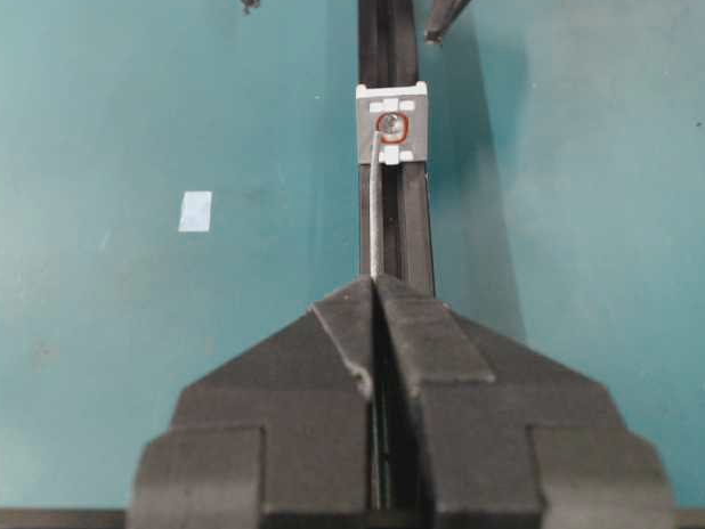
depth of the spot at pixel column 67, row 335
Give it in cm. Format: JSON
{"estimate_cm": 23.4}

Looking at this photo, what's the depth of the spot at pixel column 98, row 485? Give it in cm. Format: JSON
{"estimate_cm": 20.7}

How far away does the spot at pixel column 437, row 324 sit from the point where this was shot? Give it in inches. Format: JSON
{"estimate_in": 4.5}

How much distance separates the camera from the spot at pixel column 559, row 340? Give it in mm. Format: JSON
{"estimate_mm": 223}

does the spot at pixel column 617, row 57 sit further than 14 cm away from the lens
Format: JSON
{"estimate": true}

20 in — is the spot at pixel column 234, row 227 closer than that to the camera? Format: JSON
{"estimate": true}

